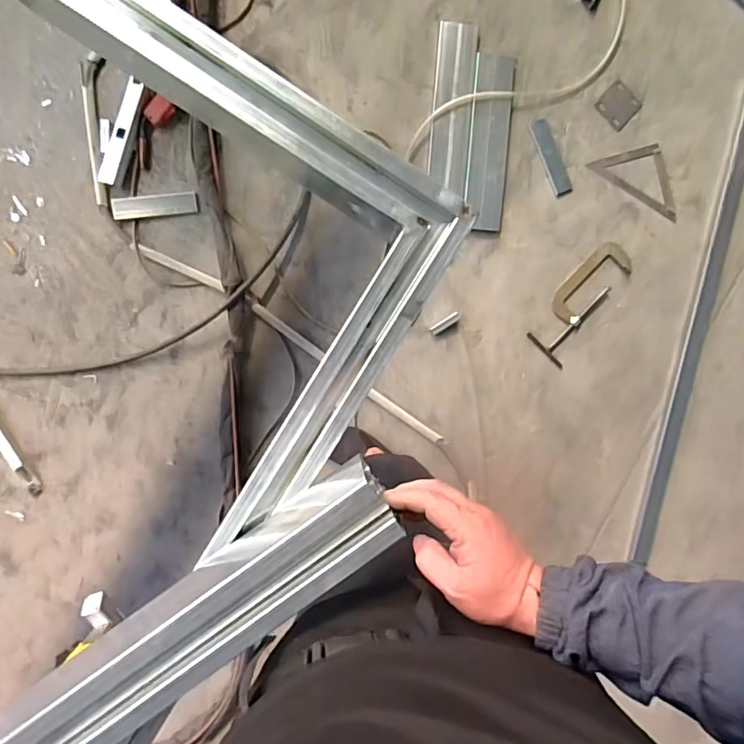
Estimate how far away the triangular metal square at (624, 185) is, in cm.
139.2
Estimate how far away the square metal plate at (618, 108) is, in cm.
138.8
